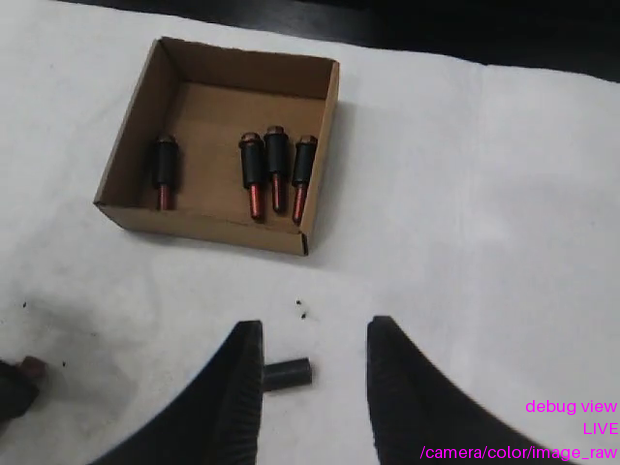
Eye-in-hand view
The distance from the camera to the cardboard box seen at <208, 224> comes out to 322 mm.
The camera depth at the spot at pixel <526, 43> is 438 mm.
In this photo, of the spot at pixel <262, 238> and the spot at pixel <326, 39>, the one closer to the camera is the spot at pixel <262, 238>.
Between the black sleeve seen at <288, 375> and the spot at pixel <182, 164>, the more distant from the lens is the spot at pixel <182, 164>.
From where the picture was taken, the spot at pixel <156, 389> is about 327 mm away.
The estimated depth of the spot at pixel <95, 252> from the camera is 363 mm.
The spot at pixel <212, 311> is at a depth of 346 mm.
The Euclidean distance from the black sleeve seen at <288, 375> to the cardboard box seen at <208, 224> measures 113 mm.
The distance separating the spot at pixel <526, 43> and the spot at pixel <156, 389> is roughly 423 mm.
